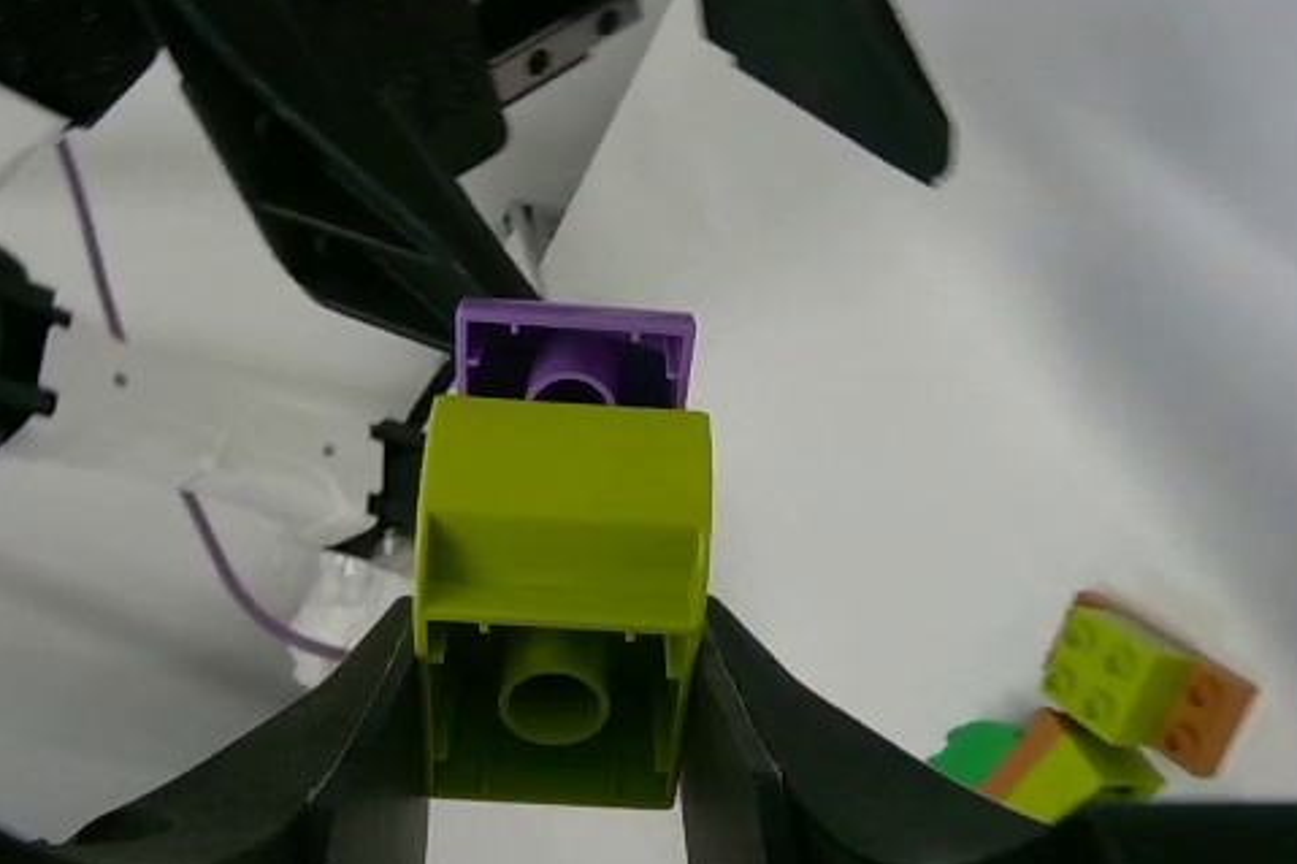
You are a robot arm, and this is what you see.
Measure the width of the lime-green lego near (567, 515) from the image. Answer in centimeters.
3.1 cm
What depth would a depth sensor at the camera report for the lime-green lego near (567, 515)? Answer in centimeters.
11.5 cm
